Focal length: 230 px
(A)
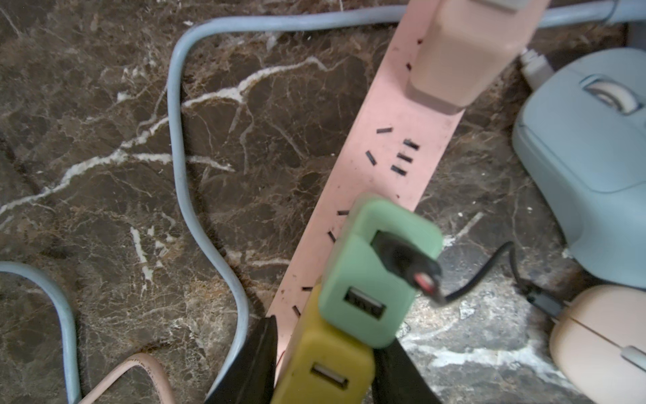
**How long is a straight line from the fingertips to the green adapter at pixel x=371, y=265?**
4.7cm

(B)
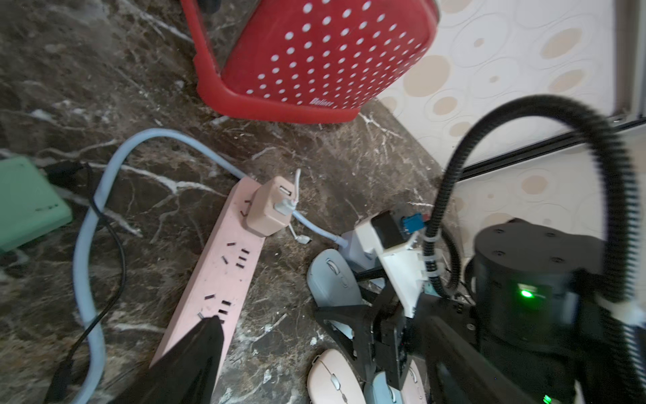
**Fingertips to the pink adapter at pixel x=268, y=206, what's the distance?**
11.0cm

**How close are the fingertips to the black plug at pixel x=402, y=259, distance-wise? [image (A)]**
5.8cm

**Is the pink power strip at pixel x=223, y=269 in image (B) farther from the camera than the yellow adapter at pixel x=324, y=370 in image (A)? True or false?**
true

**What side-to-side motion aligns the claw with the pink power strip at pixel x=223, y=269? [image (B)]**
left: 8.1cm

